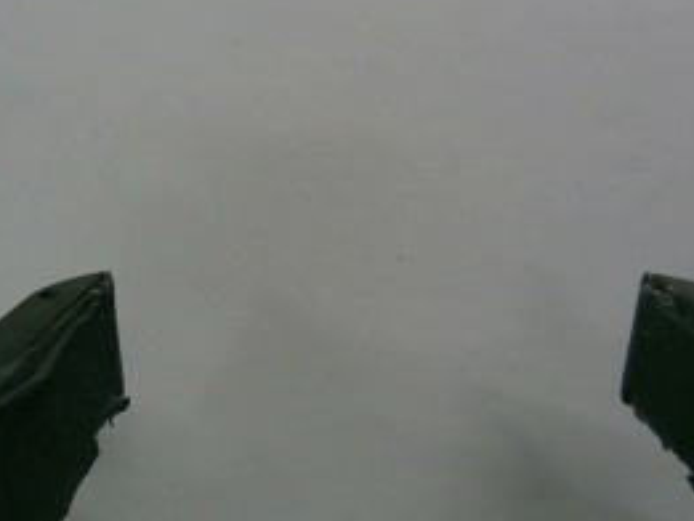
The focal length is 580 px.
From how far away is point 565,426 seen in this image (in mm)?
121

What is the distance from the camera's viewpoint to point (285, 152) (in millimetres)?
153

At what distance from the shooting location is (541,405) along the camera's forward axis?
123 millimetres

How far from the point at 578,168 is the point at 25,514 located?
0.475ft

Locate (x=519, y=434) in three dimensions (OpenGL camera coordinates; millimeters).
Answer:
(35, -36, -120)

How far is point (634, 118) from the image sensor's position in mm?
167

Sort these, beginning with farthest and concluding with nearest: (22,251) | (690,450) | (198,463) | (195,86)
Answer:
1. (195,86)
2. (22,251)
3. (198,463)
4. (690,450)

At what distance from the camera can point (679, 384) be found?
0.270 ft

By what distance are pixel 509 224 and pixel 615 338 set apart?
0.04 meters

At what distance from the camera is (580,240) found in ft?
0.47

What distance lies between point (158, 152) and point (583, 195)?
0.11m

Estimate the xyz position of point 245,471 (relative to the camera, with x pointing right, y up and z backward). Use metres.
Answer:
(-0.020, -0.042, -0.112)

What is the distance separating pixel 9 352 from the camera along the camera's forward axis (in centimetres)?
6.6

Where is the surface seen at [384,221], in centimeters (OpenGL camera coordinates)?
(0.9, 1.0, -14.4)

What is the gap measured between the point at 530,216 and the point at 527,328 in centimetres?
3.1

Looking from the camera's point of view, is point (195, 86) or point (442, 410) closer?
point (442, 410)

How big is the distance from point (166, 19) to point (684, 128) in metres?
0.16

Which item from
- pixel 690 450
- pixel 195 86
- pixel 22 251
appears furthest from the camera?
pixel 195 86

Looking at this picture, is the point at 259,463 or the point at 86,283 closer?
the point at 86,283

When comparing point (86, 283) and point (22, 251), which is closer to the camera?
point (86, 283)

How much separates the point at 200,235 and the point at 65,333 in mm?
65

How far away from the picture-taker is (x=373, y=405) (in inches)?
4.75

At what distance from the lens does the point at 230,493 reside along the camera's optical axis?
0.11m
